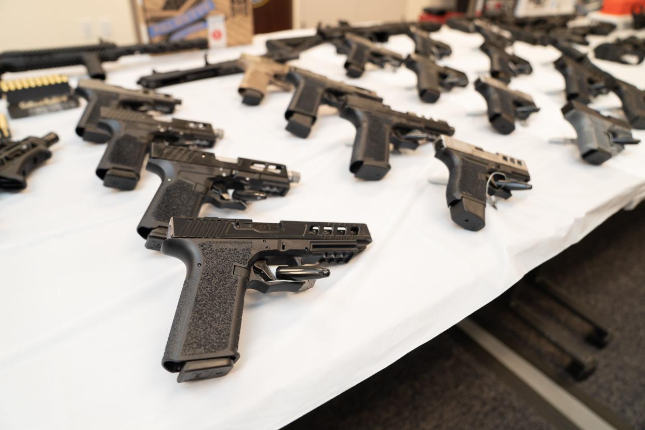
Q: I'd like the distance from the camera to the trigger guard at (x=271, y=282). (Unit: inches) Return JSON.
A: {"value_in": 15.8}
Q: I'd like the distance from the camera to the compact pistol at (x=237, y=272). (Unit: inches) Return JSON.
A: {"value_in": 15.2}
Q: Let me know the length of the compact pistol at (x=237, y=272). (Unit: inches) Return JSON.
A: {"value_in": 7.9}
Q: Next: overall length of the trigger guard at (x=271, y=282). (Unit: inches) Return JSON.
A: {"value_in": 2.2}
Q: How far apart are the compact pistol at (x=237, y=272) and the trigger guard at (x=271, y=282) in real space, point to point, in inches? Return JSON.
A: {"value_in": 1.3}
